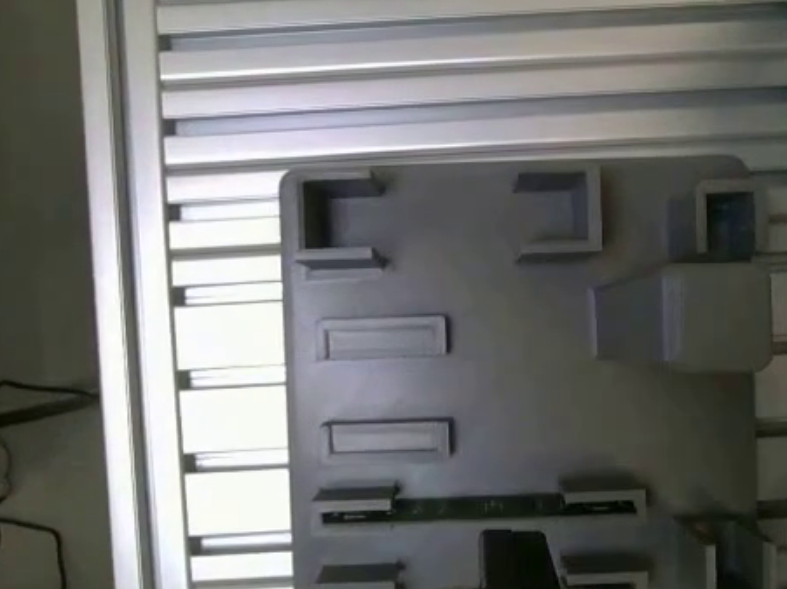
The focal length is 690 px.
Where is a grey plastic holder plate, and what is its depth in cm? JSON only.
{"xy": [456, 410], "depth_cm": 31.5}
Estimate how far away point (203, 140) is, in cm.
32.5
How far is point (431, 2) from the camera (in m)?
0.324
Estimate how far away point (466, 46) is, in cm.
32.4
